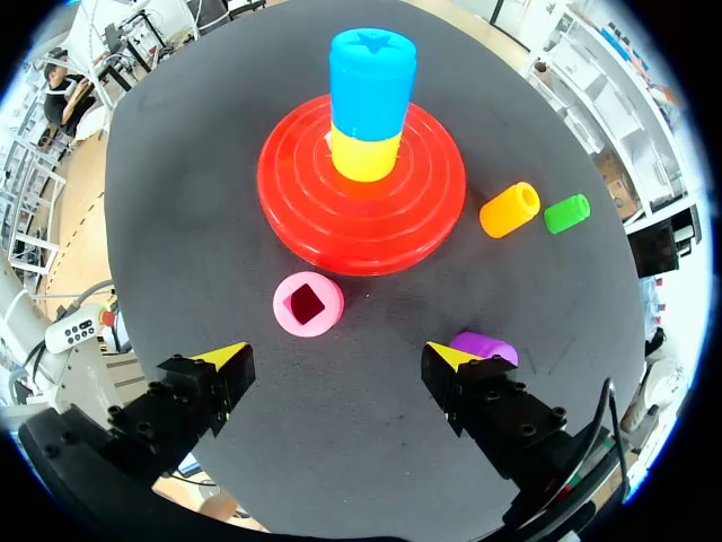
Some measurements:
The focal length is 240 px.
- To give the yellow cylinder @ (359, 160) more sideways clearance from the orange cylinder @ (514, 206), which way should the yellow cylinder @ (359, 160) be slid in the image, left or right? Return JSON.
- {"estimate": "left"}
- Which of the yellow cylinder @ (359, 160) or the blue cylinder @ (372, 61) has the larger y coordinate if y increases downward in the image? Return JSON.
- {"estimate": "the yellow cylinder"}
- Tracing a straight line with your finger from the yellow cylinder @ (359, 160) toward the orange cylinder @ (514, 206), do you move left or right? Return JSON.
- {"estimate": "right"}
- With pixel rows counted downward from the top edge, which has the smaller row number, the orange cylinder @ (514, 206) or the blue cylinder @ (372, 61)? Return JSON.
- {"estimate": "the blue cylinder"}
- The arm must reach the purple cylinder @ (472, 343), starting from the pink cylinder @ (307, 299); which direction across the image is that, left or right? Return JSON.
- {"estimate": "right"}
- If the two objects switched spots, which would shift left in the camera's view, the purple cylinder @ (472, 343) or the pink cylinder @ (307, 299)? Return JSON.
- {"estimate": "the purple cylinder"}
